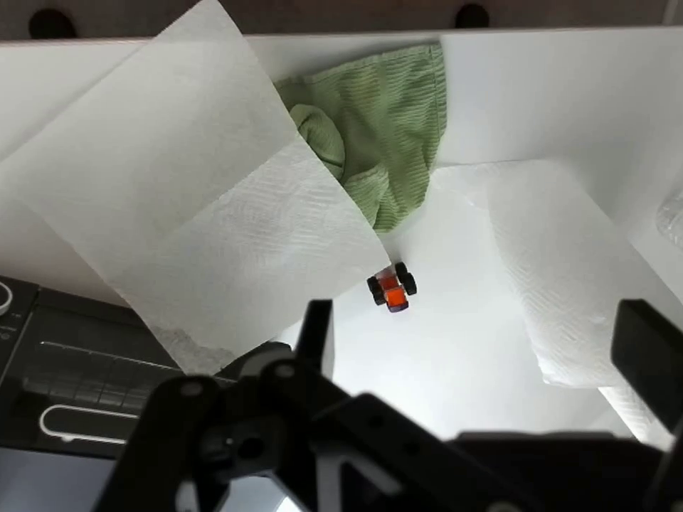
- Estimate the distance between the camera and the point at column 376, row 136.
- Approximately 57.4 cm.
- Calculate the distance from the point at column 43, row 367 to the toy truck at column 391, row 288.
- Approximately 36.2 cm.
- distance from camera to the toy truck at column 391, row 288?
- About 61.6 cm.
